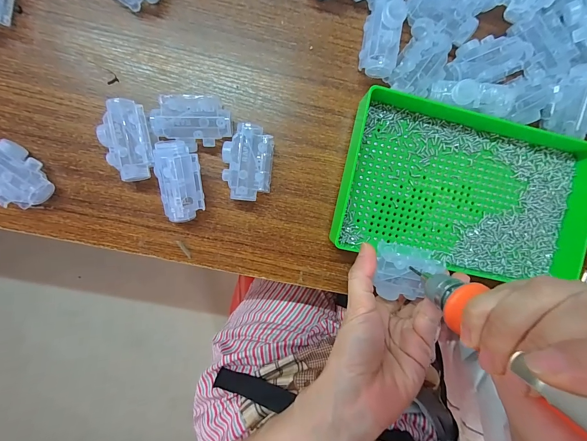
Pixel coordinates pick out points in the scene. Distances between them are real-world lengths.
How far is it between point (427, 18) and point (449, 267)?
0.241m

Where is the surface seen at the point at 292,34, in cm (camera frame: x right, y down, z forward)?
(-0.2, -18.2, 27.8)

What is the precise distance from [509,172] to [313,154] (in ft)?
0.662

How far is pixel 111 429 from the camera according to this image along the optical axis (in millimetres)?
1070

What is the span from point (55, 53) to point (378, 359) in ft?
1.233

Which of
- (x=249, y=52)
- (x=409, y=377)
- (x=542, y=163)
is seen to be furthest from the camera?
(x=542, y=163)

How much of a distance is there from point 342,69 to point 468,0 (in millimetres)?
127

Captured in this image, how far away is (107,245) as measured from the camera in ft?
0.898

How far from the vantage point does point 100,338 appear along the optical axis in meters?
0.989

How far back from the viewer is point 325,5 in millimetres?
281

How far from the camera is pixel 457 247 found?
0.301m

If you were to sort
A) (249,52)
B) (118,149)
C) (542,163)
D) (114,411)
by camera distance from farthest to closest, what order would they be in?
1. (114,411)
2. (542,163)
3. (249,52)
4. (118,149)

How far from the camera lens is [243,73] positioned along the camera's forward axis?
0.277m

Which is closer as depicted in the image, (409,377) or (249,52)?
(409,377)

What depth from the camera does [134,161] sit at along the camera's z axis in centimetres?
24.7

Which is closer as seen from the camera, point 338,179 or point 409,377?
point 409,377

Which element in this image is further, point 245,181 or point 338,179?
point 338,179

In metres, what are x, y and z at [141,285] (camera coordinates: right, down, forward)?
(-0.576, 0.244, 1.080)

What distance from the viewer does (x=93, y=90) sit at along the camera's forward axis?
26.0cm

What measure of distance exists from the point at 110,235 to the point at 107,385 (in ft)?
3.549

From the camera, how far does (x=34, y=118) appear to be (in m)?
0.257

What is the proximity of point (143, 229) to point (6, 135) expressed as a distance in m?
0.144

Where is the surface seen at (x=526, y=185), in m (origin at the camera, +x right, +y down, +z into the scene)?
(0.240, -0.037, 0.303)
